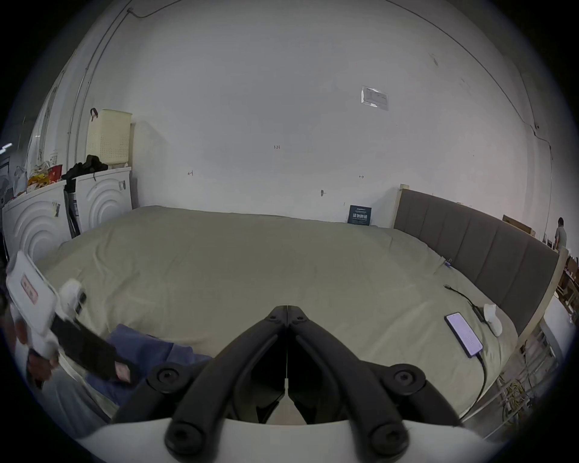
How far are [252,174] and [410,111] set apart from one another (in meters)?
1.352

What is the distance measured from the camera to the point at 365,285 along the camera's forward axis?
18.59 inches

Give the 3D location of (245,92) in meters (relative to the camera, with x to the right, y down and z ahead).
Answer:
(-0.312, -0.973, 0.911)

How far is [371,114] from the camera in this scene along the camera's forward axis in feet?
3.119

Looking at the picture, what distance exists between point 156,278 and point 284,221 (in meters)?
0.755

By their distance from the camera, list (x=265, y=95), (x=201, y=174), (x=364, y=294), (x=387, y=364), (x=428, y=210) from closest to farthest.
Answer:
(x=387, y=364) → (x=364, y=294) → (x=428, y=210) → (x=265, y=95) → (x=201, y=174)

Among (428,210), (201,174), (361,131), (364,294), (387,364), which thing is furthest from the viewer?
(201,174)

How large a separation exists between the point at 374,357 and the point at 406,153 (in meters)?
1.370

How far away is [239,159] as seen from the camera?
3.537 ft

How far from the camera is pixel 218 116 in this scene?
0.967 meters

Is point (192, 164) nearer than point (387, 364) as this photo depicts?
No

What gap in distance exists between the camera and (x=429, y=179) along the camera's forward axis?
1087 mm

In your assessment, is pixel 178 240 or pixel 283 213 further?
pixel 283 213

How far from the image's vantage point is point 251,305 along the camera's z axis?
371 millimetres

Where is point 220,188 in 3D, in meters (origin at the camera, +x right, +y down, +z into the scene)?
(-0.497, -0.310, 1.141)

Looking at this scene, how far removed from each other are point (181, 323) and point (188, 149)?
122.5cm

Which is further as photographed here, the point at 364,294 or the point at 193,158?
the point at 193,158

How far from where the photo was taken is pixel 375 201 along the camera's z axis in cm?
116.6

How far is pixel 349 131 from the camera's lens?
1.007 metres

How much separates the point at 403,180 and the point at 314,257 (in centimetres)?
104.9

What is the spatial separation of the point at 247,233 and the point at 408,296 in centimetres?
70.3

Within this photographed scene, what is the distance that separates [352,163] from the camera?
108.2cm

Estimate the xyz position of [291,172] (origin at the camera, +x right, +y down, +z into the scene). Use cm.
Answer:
(1.4, -39.9, 110.9)
